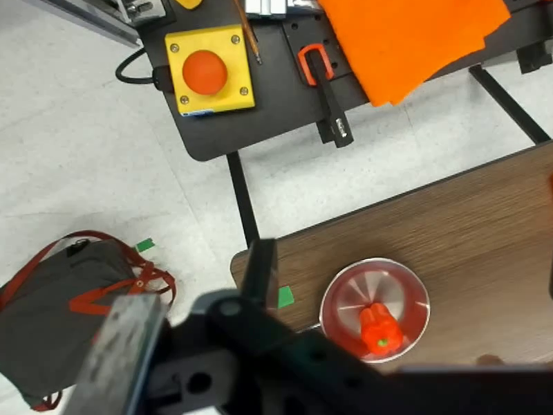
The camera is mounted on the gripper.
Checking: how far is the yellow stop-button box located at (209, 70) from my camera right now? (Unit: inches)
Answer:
About 18.0 in from the camera.
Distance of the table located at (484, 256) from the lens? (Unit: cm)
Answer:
Around 67.0 cm.
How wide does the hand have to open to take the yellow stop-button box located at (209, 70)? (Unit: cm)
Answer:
roughly 7.5 cm
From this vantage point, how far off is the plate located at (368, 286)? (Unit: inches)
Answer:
I'd say 25.6 in.
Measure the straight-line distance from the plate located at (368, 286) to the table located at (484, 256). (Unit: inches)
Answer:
That's roughly 6.3 in.
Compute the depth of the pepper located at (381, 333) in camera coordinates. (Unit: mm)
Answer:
618 mm from the camera.
